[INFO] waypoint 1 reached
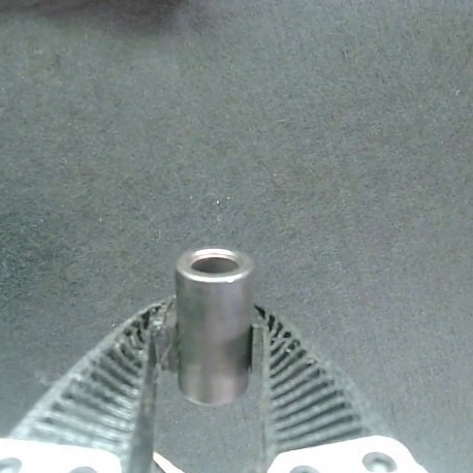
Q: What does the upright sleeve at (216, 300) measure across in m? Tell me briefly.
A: Approximately 0.019 metres.
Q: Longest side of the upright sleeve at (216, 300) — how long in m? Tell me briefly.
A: Roughly 0.041 metres at its longest.
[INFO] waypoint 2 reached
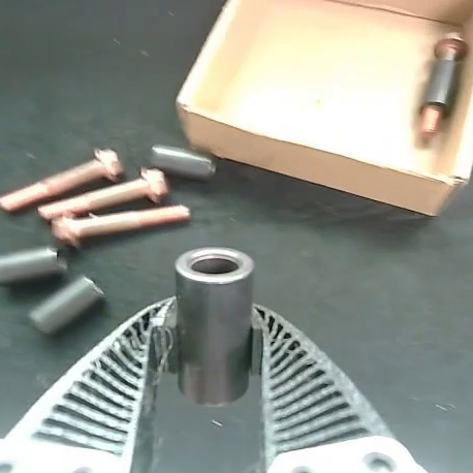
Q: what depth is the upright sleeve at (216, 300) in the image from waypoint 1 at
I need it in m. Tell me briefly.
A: About 0.113 metres.
